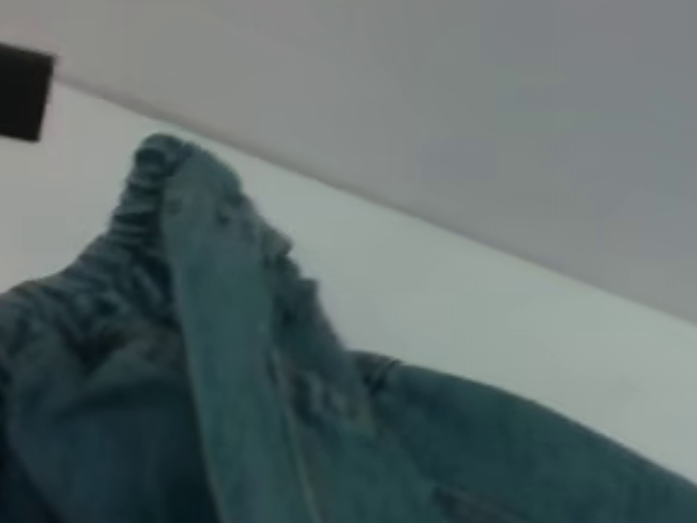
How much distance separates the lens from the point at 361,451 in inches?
14.54

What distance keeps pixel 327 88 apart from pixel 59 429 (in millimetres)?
234

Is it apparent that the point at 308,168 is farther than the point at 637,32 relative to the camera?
Yes

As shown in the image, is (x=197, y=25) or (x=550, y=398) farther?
(x=197, y=25)

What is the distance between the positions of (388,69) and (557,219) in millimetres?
90

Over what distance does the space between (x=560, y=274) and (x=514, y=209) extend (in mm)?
30

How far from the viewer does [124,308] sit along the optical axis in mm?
444

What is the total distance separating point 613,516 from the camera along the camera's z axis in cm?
38.9

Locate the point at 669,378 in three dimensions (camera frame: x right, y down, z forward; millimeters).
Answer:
(102, 37, 461)

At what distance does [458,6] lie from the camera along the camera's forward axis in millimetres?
517

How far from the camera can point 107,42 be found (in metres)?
0.694

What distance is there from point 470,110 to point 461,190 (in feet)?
0.118

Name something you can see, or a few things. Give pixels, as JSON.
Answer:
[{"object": "peak", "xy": [168, 192]}]

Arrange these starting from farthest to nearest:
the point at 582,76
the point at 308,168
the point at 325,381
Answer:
1. the point at 308,168
2. the point at 582,76
3. the point at 325,381

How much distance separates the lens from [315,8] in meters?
0.575

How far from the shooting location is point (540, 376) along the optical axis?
0.470 metres

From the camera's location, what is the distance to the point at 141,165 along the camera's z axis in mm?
471

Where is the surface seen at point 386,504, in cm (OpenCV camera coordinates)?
(0.9, 6.0, 36.1)
